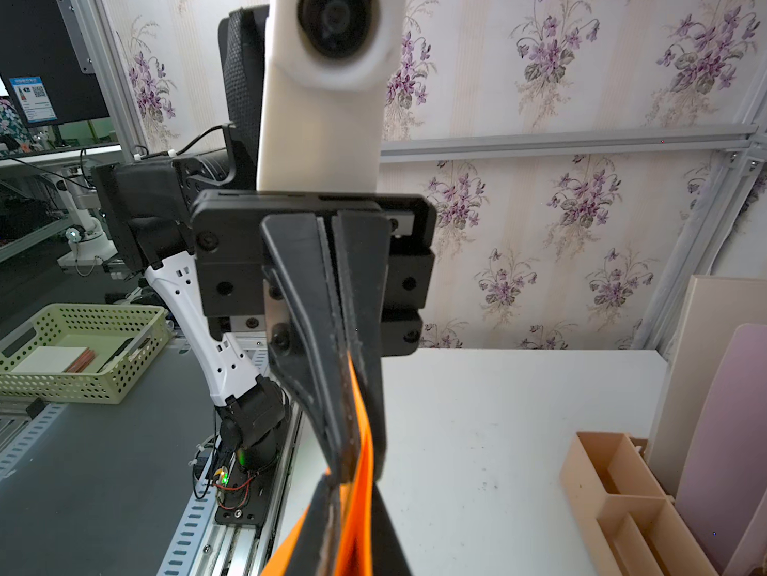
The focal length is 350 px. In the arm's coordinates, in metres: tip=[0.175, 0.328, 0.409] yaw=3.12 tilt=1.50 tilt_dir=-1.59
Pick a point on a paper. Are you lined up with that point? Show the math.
Paper: at (356, 548)
Going straight down, the gripper lands at: (341, 496)
Gap right in the image ≈ 0.003 m
Gap up in the image ≈ -0.022 m
Image right, in the arm's axes = (cos(yaw), sin(yaw)) = (cos(3.12), sin(3.12)) = (-1.000, 0.022)
Image up, in the arm's axes = (-sin(yaw), cos(yaw)) = (-0.022, -1.000)
Move = gap right × image right + gap up × image up = 0.003 × (-1.000, 0.022) + (-0.022) × (-0.022, -1.000) = (-0.003, 0.022) m
Goal = tip + move = (0.175, 0.328) + (-0.003, 0.022) = (0.172, 0.350) m
Length of the move = √((-0.003)² + 0.022²) = 0.022 m
Lined up (within 0.02 m)? 0.022 ≥ 0.02, so no
